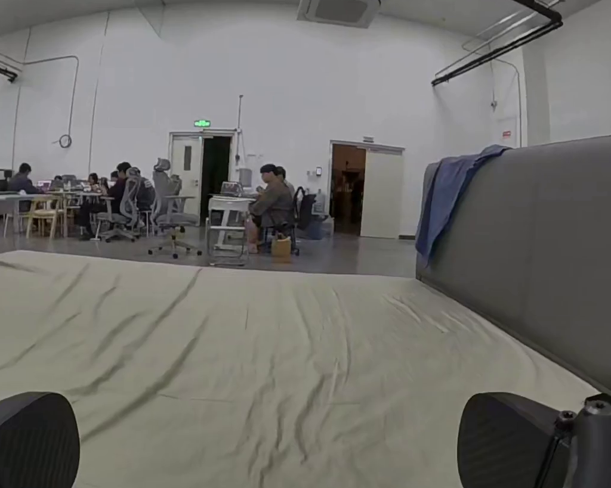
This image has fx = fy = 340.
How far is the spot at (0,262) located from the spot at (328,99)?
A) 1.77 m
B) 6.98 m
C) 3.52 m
B
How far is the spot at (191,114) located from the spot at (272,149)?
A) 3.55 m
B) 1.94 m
B
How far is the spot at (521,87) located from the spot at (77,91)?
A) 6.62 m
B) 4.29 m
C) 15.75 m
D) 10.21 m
D
